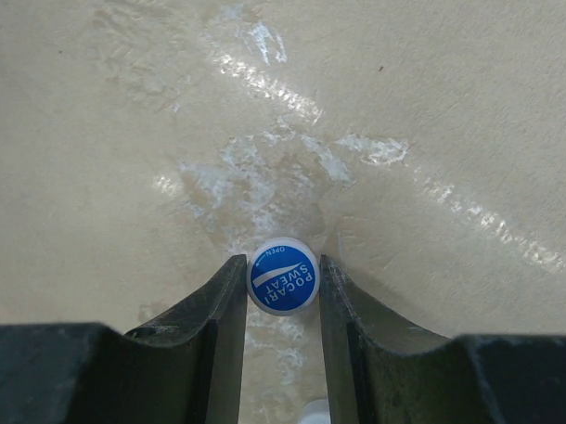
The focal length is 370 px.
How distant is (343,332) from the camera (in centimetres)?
7.9

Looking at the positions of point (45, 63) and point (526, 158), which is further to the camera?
point (45, 63)

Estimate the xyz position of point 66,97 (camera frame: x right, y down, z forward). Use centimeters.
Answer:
(-12.6, -6.6, 21.4)

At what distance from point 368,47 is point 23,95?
203 millimetres

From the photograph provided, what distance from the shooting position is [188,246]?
0.198 m

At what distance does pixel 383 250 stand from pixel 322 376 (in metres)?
0.071

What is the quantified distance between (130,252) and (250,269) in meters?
0.102

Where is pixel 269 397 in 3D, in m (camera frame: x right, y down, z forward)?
(-0.007, 0.098, 0.190)

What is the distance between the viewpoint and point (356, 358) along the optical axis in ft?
0.204

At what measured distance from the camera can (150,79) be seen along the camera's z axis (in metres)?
0.200

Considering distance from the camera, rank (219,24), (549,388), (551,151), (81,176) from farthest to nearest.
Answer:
(81,176) > (219,24) > (551,151) > (549,388)

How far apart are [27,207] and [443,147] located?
240mm

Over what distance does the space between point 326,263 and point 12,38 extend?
23.4 centimetres

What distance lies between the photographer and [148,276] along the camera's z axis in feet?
0.673

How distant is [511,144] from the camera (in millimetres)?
158

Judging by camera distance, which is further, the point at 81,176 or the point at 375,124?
the point at 81,176

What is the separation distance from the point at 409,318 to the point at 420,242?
37 mm

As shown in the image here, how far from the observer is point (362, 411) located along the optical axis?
0.211 feet

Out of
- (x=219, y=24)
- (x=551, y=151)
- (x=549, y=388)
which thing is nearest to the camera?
(x=549, y=388)

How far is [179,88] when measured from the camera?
0.196 meters

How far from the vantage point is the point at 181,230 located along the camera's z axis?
0.652 feet

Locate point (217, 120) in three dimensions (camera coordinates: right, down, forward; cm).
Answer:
(-3.4, -4.8, 19.1)

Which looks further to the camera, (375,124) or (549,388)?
(375,124)
